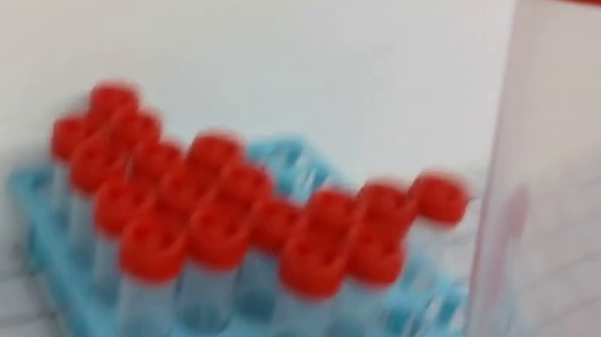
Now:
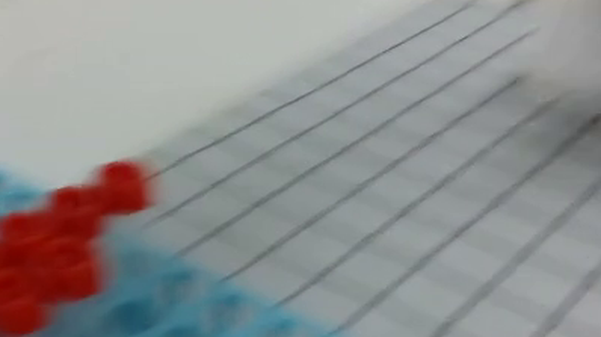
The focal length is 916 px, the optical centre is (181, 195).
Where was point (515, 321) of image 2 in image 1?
out of view
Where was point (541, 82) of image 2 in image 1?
out of view
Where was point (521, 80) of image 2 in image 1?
out of view
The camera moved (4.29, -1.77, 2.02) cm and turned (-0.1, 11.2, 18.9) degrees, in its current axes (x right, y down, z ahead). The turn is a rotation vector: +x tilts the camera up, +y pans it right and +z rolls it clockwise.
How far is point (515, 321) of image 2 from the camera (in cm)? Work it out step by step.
Match in image 1: out of view, so can't triangulate
Depth ≈ 48.0 cm
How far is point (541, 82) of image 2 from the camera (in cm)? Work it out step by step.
Match in image 1: out of view, so can't triangulate
Depth ≈ 67.1 cm
